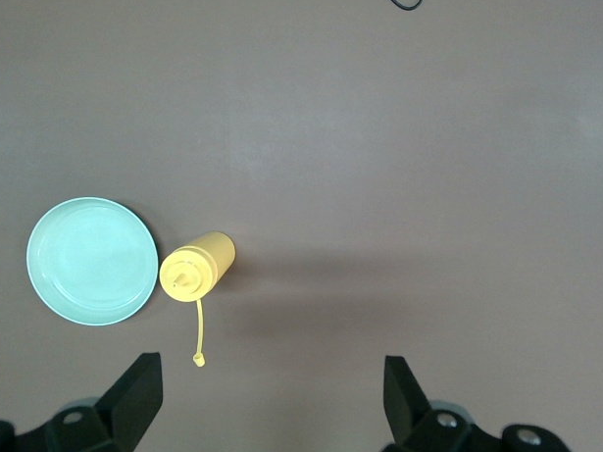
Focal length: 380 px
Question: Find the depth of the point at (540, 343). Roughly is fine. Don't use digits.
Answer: Sixty-two centimetres.

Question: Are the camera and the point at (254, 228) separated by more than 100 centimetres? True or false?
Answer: False.

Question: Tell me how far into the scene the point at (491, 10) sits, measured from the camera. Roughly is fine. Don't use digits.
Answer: Fifty-six centimetres.

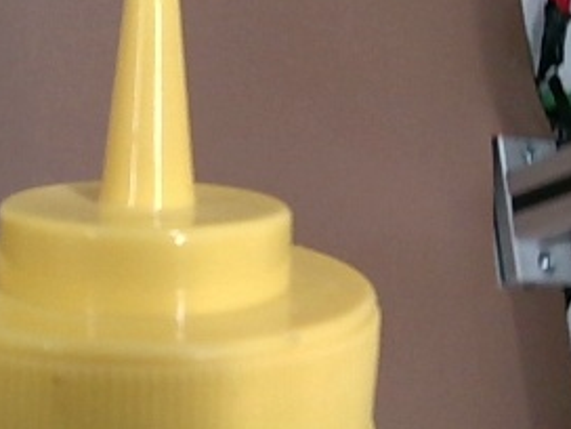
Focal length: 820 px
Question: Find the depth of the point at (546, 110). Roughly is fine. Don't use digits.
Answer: Forty-seven centimetres.

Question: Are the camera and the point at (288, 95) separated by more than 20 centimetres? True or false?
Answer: True.

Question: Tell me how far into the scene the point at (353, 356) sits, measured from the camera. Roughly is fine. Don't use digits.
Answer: Ten centimetres.

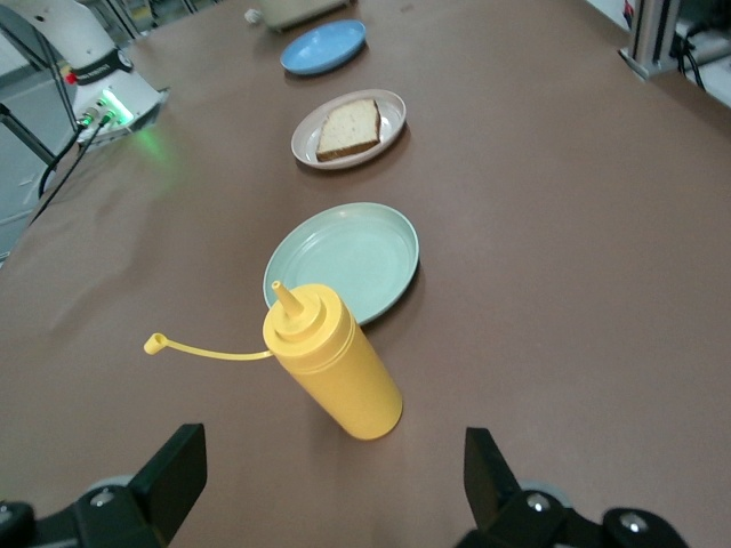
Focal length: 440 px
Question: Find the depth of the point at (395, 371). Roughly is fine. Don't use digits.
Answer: Forty-five centimetres.

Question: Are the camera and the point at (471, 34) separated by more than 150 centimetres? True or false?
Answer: False.

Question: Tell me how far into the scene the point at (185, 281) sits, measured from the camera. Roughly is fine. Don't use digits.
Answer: Sixty-four centimetres.

